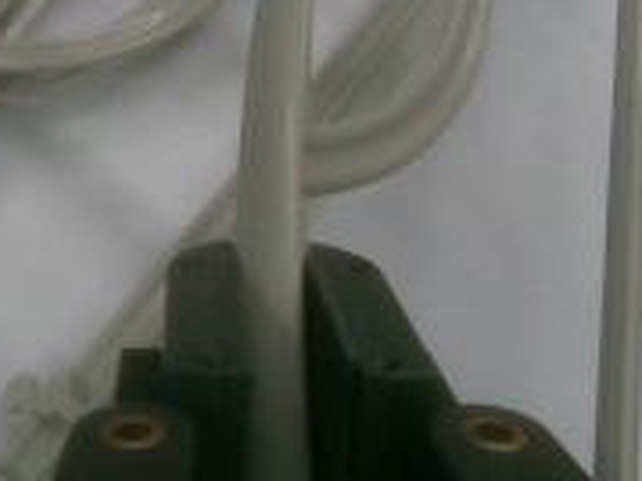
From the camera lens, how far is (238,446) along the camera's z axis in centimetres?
7.5

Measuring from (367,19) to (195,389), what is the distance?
0.192 meters

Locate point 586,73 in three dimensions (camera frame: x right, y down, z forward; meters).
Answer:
(0.081, -0.052, 0.260)

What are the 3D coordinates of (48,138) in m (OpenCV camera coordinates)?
(-0.078, -0.029, 0.214)

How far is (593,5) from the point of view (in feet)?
0.885

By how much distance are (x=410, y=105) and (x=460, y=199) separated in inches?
3.30

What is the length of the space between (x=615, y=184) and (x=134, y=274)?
0.472 feet

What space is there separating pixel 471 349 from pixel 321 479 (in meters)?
0.142

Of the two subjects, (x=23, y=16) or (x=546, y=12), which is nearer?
(x=23, y=16)

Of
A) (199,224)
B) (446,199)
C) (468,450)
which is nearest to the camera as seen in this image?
(468,450)

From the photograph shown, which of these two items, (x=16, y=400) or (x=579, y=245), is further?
(x=579, y=245)

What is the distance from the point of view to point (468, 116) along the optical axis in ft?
0.804

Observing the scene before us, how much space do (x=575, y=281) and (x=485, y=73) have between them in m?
0.069

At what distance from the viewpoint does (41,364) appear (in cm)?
19.2

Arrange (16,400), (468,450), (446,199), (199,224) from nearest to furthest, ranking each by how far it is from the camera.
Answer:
(468,450), (16,400), (199,224), (446,199)

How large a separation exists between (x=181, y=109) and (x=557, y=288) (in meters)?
0.118

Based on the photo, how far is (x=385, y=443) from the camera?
77 millimetres

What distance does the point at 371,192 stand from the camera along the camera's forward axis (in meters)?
0.229

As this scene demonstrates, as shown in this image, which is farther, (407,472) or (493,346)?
(493,346)

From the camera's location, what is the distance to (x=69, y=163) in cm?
21.3

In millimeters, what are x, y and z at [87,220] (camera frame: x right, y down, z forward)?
(-64, -5, 208)

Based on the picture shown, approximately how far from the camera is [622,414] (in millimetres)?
222

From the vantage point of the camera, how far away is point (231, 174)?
0.724ft
